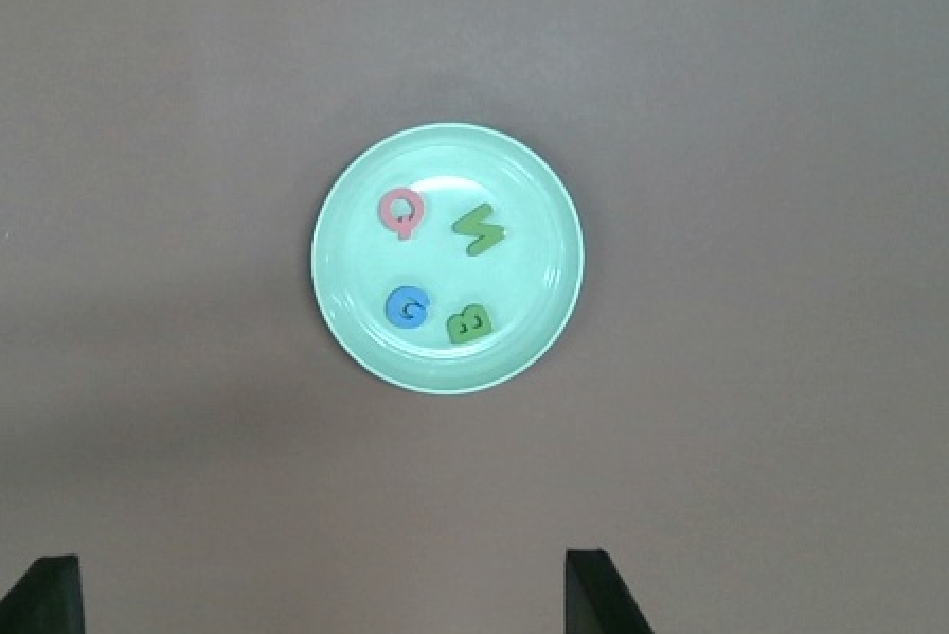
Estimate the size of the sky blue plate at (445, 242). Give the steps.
Physical size ≈ 19.7 cm
Opposite edges: (352, 354), (543, 162)
Size in the image = sqrt((543 - 352)^2 + (354 - 162)^2) = 271 px
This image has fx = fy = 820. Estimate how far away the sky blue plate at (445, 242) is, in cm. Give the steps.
Depth = focal length * physical size / size in the image = 820 * 19.7 / 271 = 59.6 cm
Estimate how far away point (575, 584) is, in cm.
13.9
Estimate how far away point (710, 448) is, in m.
0.64
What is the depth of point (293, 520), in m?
0.64
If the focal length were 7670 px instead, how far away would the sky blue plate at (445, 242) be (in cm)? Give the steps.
Depth = focal length * physical size / size in the image = 7670 * 19.7 / 271 = 557.6 cm
